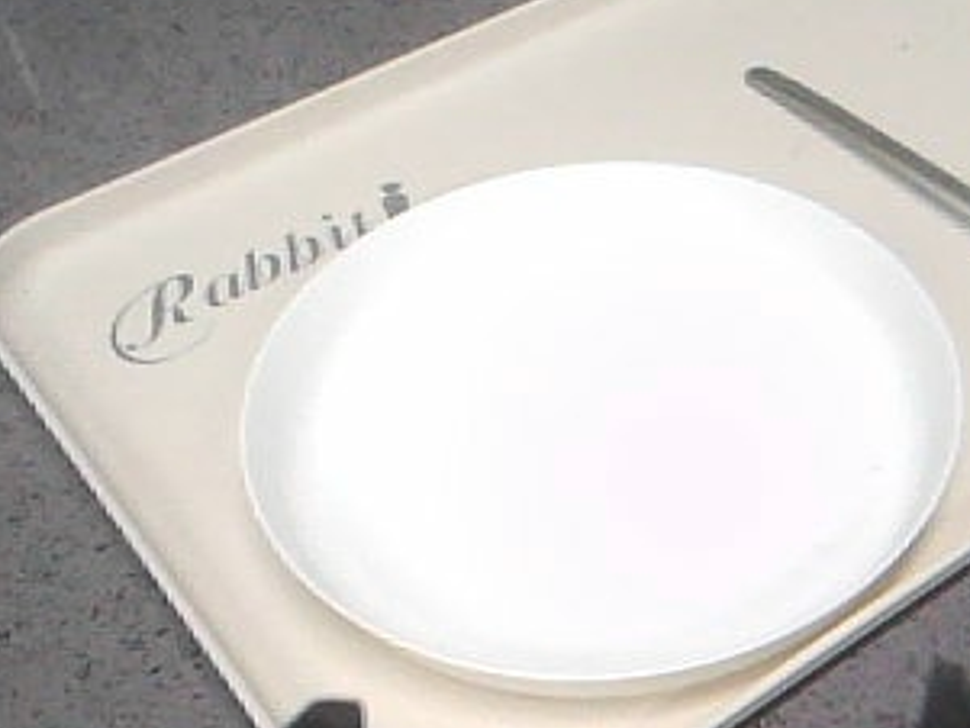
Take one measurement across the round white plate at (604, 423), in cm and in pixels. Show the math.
Real size ≈ 18.0 cm
Opposite edges: (243, 428), (958, 428)
Size in the image = 958 - 243 = 715 px
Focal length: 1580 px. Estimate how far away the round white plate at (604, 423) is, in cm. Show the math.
Depth = focal length * real size / size in the image = 1580 * 18.0 / 715 = 39.8 cm
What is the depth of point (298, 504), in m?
0.393
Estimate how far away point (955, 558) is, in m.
0.373
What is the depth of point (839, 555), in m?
0.377
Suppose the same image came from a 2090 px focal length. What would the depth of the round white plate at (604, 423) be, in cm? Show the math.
Depth = focal length * real size / size in the image = 2090 * 18.0 / 715 = 52.6 cm
